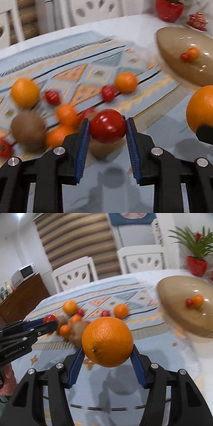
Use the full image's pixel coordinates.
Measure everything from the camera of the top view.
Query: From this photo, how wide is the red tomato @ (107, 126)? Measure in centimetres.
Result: Best guess: 2.7 cm.
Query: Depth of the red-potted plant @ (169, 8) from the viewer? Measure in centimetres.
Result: I'd say 63.0 cm.
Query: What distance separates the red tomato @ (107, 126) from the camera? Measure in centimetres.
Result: About 10.8 cm from the camera.
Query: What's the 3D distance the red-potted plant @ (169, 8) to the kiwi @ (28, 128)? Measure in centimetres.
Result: Roughly 74.3 cm in a straight line.
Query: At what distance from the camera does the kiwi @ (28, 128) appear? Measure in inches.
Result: Roughly 7.1 in.
